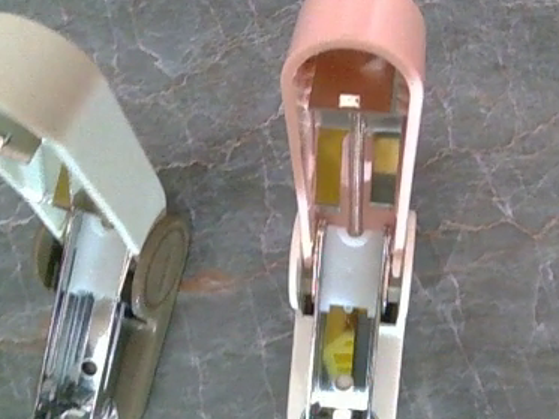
The surface at [403, 277] or the pink-and-white stapler at [354, 48], farther from camera? the surface at [403, 277]
Measure the straight-line distance from the beige stapler at [84, 153] to the surface at [60, 334]. approx. 0.06 m
Estimate the distance from the camera to the beige stapler at [84, 153]. approx. 0.10 m
Let me know the depth of the surface at [135, 301]. approx. 0.14 m
distance from camera to the surface at [129, 329]? approx. 0.15 m
Next, the distance between the pink-and-white stapler at [354, 48] and the surface at [135, 301]. approx. 0.08 m
the depth at the surface at [246, 83]? approx. 0.16 m
